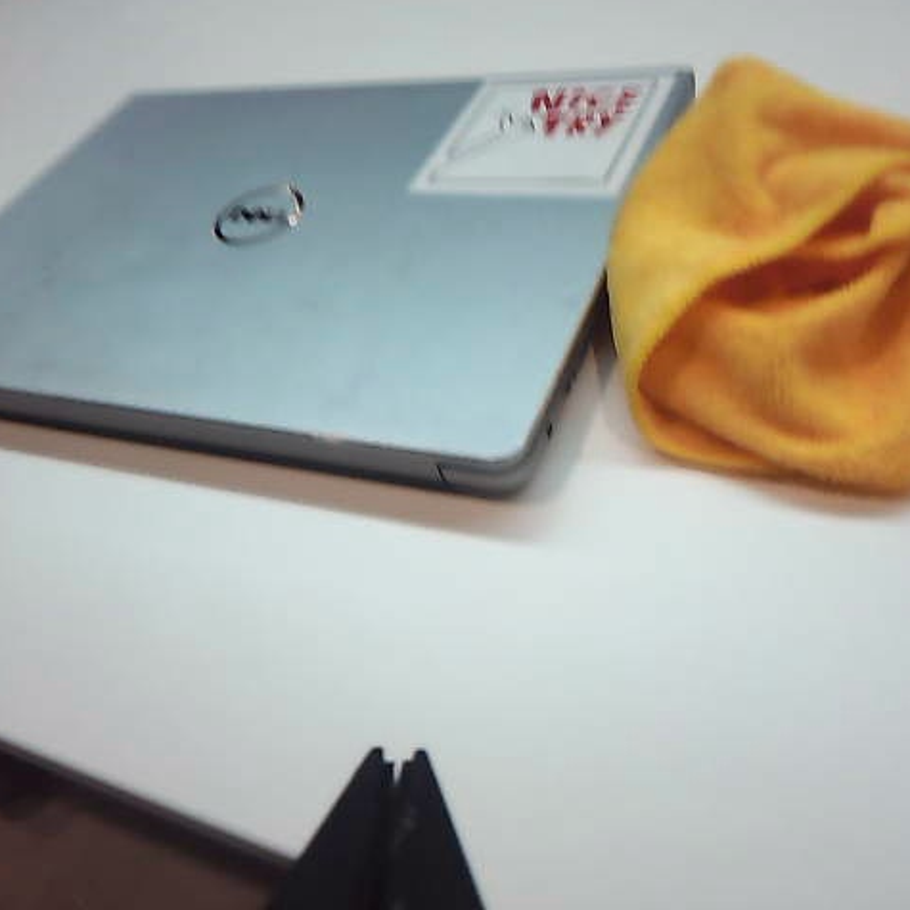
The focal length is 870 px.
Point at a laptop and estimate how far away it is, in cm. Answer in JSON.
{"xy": [345, 278], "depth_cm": 33.0}
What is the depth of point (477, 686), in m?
0.229
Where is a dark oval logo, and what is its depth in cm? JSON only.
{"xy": [265, 211], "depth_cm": 37.7}
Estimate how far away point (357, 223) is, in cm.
35.4
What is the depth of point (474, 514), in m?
0.266
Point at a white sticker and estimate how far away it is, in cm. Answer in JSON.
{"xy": [568, 135], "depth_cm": 36.0}
